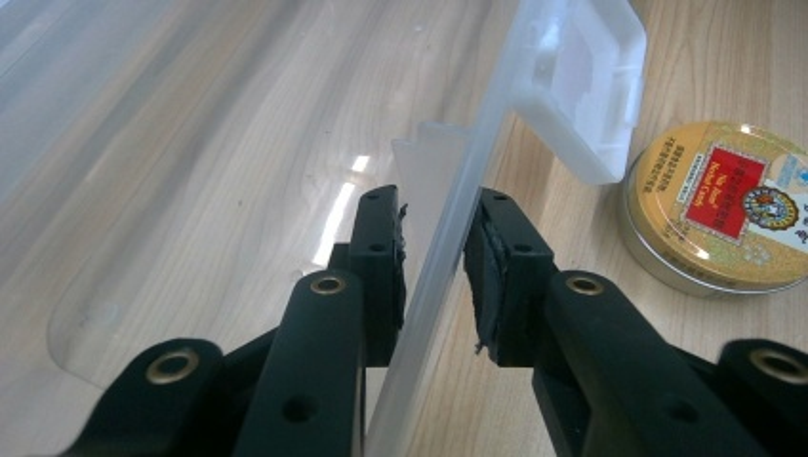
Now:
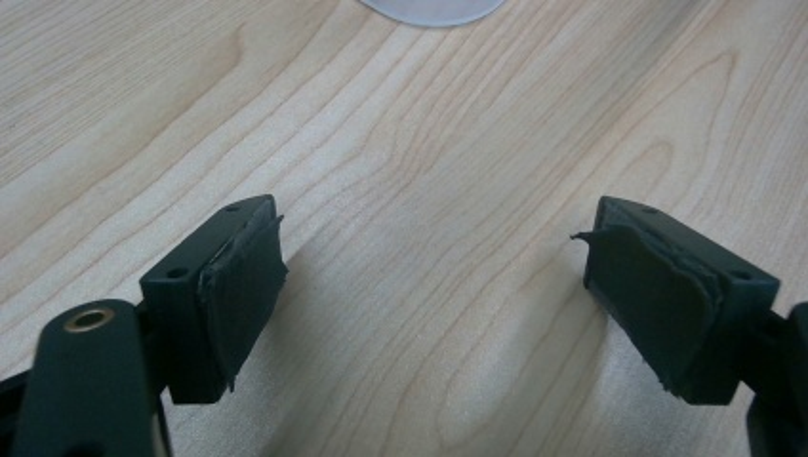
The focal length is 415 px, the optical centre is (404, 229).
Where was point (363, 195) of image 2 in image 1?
out of view
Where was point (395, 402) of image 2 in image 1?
out of view
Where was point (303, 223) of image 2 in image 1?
out of view
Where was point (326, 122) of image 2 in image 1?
out of view
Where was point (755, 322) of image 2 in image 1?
on the gripper
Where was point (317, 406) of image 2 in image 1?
out of view
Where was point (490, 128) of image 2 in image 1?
out of view
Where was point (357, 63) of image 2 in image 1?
out of view
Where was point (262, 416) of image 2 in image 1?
out of view
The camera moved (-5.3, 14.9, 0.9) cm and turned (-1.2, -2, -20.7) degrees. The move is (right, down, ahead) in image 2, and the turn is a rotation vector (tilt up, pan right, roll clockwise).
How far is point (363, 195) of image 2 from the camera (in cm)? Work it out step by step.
In image 1: out of view, so can't triangulate
Estimated depth ~ 11.2 cm
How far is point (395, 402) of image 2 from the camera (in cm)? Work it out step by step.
In image 1: out of view, so can't triangulate
Estimated depth ~ 9.0 cm
